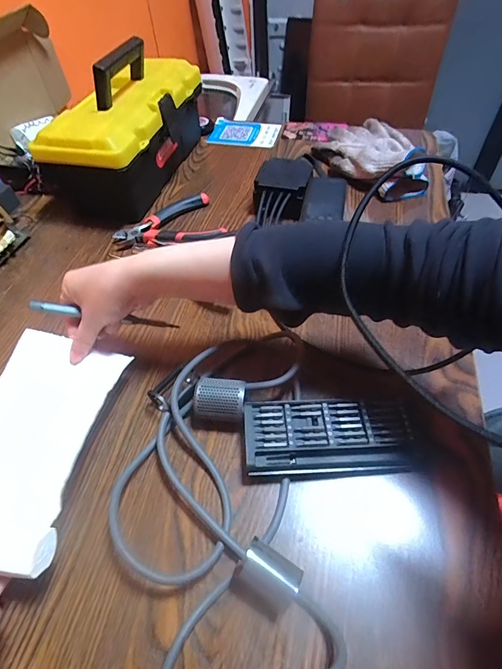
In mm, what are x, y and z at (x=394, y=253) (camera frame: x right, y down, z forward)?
(99, -56, 261)

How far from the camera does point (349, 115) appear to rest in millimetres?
1331

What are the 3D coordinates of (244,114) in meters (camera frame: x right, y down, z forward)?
(-0.018, -0.644, 1.104)

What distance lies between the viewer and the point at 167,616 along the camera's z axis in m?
0.272

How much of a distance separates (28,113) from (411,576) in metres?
0.843

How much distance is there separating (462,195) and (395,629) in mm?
1608

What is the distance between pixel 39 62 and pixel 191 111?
27.1 cm

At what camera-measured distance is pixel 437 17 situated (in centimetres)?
85.9

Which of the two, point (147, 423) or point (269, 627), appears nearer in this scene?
point (269, 627)

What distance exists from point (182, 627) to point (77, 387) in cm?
21.2

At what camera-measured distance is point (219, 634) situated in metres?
0.263

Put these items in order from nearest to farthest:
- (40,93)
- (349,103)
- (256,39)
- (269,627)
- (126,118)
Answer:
(269,627) → (126,118) → (40,93) → (349,103) → (256,39)

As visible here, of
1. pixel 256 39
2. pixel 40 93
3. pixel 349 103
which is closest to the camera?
pixel 40 93

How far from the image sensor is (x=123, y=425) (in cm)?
36.5

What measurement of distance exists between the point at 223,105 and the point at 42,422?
4.213ft

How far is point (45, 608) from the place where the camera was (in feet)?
0.908

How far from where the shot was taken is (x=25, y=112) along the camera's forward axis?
2.140 ft

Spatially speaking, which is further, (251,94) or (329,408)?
(251,94)

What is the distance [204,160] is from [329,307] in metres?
0.477

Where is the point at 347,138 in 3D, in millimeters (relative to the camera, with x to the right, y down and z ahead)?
(156, -317, 612)

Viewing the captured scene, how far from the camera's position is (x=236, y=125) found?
72.2cm

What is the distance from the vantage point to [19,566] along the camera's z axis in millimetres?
247

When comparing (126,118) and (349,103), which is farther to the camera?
(349,103)
